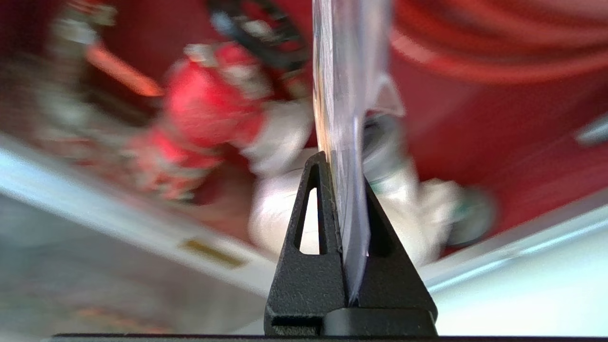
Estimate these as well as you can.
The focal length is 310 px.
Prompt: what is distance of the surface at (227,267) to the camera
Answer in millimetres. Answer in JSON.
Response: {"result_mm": 469}

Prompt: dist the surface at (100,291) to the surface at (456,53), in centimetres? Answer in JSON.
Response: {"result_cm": 66.5}

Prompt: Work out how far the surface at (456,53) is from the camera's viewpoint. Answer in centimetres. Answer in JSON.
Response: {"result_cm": 29.0}

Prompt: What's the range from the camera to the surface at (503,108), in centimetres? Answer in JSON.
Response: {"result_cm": 44.6}

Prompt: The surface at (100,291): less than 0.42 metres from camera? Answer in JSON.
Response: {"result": false}

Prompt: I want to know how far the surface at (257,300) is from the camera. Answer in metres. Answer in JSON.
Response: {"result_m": 0.552}

